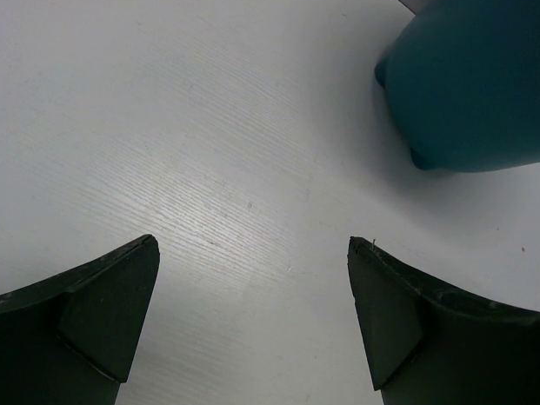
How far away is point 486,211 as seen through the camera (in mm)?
460

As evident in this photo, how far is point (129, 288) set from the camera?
11.7 cm

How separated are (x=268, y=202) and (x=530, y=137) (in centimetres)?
23.8

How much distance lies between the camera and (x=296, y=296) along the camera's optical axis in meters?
0.332

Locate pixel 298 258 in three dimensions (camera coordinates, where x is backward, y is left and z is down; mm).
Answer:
(-340, -28, 56)

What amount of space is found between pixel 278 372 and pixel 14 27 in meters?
0.373

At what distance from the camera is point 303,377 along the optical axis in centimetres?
32.2

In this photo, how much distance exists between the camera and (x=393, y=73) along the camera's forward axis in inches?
15.07

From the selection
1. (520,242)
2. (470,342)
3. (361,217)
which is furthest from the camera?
(520,242)

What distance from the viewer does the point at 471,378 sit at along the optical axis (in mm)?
64

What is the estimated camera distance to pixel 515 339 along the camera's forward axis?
0.166ft

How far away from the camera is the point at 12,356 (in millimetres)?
63

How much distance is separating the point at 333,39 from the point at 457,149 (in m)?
0.188

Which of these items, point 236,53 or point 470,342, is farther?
point 236,53

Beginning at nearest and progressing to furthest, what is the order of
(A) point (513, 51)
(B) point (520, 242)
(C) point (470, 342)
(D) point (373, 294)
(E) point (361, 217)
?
(C) point (470, 342)
(D) point (373, 294)
(A) point (513, 51)
(E) point (361, 217)
(B) point (520, 242)

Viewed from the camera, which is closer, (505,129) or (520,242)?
(505,129)

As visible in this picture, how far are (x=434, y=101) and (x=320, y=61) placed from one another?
0.132 meters

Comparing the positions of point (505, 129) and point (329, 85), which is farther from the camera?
point (329, 85)

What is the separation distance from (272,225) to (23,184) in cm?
21.2

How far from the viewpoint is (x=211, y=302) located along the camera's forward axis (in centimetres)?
30.0

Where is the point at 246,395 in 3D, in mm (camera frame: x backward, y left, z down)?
(-298, 21, 171)

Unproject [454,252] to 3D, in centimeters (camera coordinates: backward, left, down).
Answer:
(-42.5, -22.9, 6.2)

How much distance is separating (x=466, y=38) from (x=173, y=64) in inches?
10.28
